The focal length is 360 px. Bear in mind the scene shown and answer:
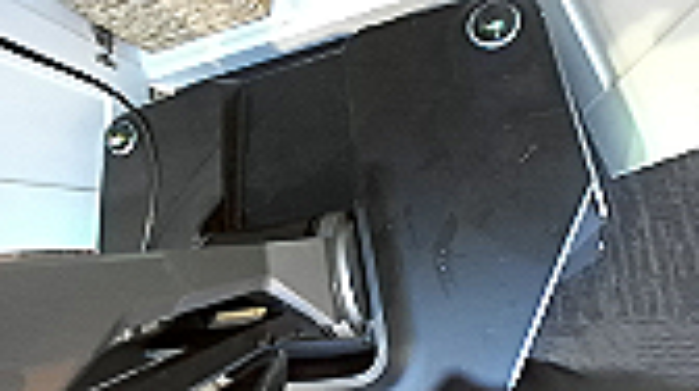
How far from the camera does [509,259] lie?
360mm

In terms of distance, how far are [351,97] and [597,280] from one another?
49.6 centimetres

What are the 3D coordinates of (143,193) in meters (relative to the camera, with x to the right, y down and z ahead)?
(-0.291, -0.008, 0.537)

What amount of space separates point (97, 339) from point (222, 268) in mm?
80

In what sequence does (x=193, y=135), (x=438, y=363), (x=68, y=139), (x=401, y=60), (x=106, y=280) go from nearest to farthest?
(x=106, y=280) → (x=438, y=363) → (x=401, y=60) → (x=193, y=135) → (x=68, y=139)

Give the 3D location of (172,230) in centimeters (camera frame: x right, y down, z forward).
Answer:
(-23.2, 4.5, 50.5)

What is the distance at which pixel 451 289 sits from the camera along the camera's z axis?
0.371 meters

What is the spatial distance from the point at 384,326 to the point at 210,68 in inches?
27.16

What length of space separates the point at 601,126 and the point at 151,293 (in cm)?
58.6

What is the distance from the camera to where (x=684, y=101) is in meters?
0.350

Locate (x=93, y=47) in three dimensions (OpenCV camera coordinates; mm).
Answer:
(-482, -296, 706)

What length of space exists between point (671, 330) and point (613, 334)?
76 mm

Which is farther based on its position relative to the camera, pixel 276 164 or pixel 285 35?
pixel 285 35

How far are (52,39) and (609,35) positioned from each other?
2.793 ft

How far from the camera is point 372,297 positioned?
36.5 centimetres

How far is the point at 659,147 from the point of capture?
410mm

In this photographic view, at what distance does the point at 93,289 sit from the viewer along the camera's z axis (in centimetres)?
13.1

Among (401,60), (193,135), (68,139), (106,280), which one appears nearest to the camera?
(106,280)

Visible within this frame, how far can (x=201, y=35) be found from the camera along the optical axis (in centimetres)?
75.5

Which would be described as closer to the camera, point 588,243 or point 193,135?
point 588,243

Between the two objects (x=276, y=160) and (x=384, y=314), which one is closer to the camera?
(x=384, y=314)

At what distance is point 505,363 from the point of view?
1.125ft

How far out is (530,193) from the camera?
36.6cm
